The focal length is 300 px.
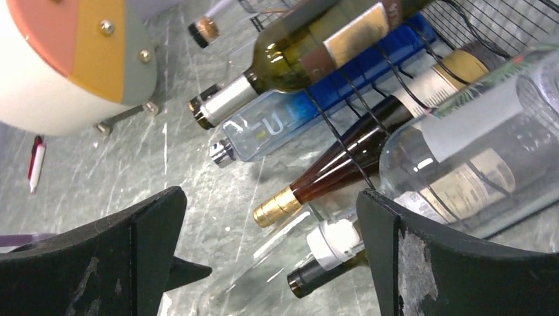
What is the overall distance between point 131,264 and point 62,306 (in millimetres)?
30

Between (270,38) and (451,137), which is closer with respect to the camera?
(451,137)

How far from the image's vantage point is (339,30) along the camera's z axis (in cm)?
26.4

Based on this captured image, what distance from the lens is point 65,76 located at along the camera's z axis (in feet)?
1.279

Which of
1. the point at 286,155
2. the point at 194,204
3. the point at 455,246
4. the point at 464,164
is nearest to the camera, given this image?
the point at 455,246

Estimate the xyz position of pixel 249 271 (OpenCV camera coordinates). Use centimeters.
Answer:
(-4.1, 15.7, 41.2)

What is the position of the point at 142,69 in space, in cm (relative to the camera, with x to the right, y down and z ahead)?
(-24.1, -15.6, 52.4)

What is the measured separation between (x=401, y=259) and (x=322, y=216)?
304 mm

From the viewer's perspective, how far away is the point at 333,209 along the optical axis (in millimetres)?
391

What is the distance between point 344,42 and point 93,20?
396mm

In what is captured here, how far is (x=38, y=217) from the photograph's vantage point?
24.13 inches

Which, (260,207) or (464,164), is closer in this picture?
(464,164)

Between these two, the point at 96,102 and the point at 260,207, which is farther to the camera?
the point at 96,102

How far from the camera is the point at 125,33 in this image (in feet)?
1.655

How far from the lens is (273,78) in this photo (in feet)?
0.960

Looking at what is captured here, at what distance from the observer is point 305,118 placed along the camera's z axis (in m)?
0.391

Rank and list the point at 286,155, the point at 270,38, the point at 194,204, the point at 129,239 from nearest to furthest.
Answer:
the point at 129,239 → the point at 270,38 → the point at 286,155 → the point at 194,204

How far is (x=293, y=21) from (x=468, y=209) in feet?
0.692

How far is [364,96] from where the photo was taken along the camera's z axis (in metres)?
0.408

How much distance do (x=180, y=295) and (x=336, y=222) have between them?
1.073ft

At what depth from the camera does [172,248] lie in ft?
0.438

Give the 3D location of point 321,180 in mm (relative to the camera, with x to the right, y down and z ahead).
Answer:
(50, 27, 354)

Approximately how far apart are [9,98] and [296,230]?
1.443ft
